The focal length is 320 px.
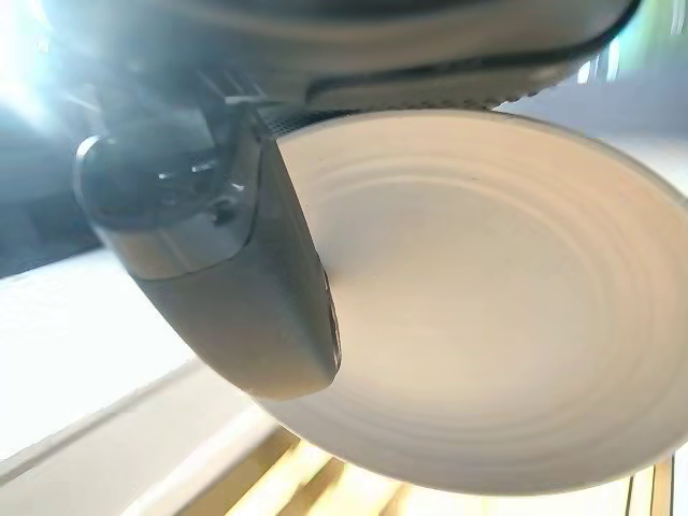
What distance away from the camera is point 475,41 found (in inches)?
3.86

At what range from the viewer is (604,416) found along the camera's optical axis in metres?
0.12

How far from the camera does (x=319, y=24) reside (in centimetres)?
8.0

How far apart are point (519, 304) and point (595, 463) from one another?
0.208 ft

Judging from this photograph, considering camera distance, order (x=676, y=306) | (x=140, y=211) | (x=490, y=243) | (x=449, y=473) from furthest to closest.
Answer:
(x=449, y=473), (x=490, y=243), (x=676, y=306), (x=140, y=211)

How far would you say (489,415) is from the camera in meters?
0.15

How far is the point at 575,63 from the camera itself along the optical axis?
132 mm

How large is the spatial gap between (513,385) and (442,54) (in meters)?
0.13

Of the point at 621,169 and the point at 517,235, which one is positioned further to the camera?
the point at 517,235

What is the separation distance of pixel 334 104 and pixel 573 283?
100mm

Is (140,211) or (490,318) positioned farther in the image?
(490,318)

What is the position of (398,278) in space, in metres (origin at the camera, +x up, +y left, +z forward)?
(-0.005, -0.026, 0.155)

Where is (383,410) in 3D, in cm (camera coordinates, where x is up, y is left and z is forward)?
(-7.4, -2.1, 17.0)

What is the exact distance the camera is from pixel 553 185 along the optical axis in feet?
0.30

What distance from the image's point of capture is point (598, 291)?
0.10 meters

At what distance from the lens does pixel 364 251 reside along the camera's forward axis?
0.15m

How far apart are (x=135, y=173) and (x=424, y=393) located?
0.505 ft
